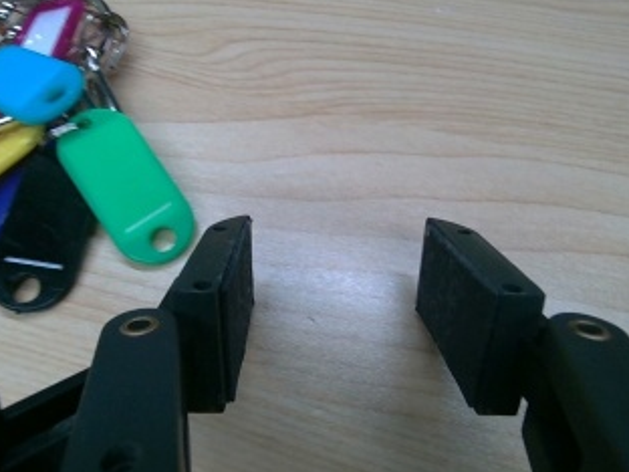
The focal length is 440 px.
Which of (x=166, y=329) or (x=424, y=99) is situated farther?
(x=424, y=99)

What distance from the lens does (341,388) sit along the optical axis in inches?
4.06

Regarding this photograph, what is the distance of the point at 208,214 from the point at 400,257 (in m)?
0.055

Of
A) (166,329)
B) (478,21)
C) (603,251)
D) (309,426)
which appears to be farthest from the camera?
(478,21)

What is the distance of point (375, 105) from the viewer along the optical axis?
14.4 cm

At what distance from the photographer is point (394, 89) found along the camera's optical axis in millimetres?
148

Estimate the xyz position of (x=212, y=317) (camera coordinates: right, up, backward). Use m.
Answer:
(-0.016, -0.013, -0.069)

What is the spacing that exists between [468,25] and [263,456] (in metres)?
0.159

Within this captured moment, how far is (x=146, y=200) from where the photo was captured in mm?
115

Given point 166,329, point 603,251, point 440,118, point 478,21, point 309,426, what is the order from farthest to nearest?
point 478,21 > point 440,118 > point 603,251 > point 309,426 > point 166,329

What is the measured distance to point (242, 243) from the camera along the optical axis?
88 mm

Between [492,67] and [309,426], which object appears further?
[492,67]

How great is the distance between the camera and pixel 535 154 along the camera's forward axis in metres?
0.136

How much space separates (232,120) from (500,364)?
10.6 centimetres

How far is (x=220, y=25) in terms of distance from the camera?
163mm

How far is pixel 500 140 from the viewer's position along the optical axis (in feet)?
0.454

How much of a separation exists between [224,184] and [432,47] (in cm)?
9.1

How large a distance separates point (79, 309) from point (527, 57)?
16.4cm

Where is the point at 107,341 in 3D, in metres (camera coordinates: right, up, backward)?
(-0.029, -0.015, -0.061)

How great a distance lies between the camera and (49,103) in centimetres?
11.4

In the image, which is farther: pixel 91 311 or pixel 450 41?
pixel 450 41

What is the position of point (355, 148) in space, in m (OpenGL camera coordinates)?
(0.013, 0.027, -0.136)

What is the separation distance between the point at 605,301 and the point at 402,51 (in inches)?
4.04
